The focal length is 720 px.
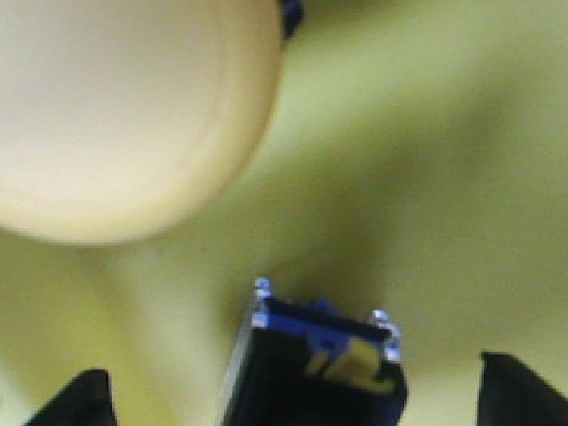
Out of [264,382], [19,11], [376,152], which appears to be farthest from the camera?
[376,152]

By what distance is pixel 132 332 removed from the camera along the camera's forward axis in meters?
0.163

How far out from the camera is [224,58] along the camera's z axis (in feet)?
0.232

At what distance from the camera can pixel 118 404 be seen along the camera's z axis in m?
0.158

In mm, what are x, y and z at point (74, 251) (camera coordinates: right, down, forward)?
(-45, 8, 156)

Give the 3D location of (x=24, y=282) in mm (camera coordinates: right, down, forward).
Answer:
(-51, 14, 145)

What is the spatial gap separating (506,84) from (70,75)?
0.340 ft

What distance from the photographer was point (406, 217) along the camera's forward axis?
157 millimetres

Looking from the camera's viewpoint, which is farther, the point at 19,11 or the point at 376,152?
the point at 376,152

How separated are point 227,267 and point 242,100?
9.1 centimetres

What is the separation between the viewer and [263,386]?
0.132 metres

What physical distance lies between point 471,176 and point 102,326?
0.283 ft

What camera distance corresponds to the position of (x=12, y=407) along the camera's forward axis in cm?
13.4

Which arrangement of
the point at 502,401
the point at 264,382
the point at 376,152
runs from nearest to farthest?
the point at 502,401 → the point at 264,382 → the point at 376,152

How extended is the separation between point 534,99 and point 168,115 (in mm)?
101

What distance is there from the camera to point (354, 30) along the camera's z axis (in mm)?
146

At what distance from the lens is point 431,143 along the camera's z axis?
15.2 cm

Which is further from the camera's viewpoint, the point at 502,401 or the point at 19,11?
the point at 502,401

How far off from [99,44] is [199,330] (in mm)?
104

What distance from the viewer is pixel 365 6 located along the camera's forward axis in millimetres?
145

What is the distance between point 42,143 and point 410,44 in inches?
3.69

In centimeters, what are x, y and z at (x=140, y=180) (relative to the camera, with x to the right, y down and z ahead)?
(-1.4, -0.3, 7.3)
